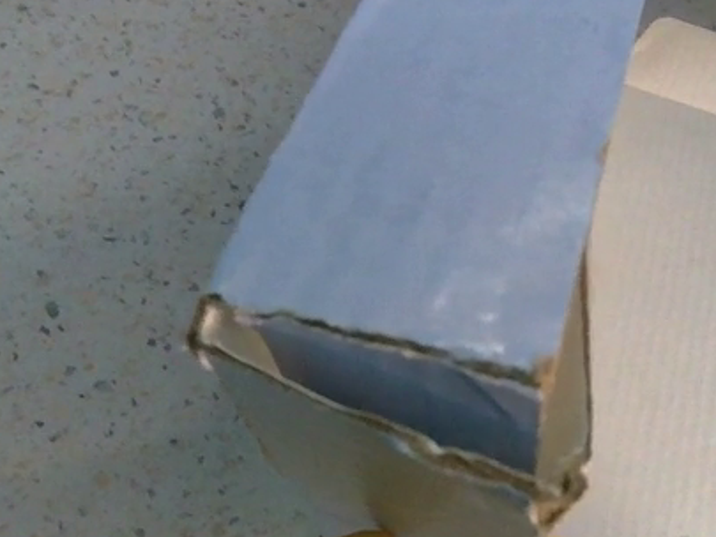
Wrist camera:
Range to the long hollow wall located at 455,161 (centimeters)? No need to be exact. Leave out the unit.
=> 6
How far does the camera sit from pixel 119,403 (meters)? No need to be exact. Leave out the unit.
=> 0.19
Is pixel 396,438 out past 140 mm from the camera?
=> no
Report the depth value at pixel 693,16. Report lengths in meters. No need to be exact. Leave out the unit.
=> 0.29
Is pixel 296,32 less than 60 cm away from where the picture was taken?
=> yes
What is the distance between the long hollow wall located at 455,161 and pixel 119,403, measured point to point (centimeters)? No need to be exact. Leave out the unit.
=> 15
